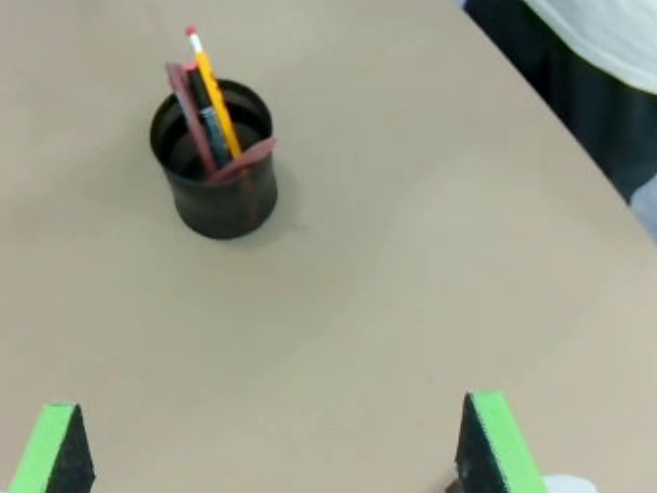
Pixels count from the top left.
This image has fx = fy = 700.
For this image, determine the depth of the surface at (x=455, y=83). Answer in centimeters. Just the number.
59
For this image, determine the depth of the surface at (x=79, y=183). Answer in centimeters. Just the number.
55
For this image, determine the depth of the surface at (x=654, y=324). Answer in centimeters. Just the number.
52
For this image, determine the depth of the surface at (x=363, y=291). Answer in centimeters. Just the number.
52
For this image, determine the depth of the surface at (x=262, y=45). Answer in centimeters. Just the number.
60
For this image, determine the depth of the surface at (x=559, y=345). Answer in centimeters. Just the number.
51
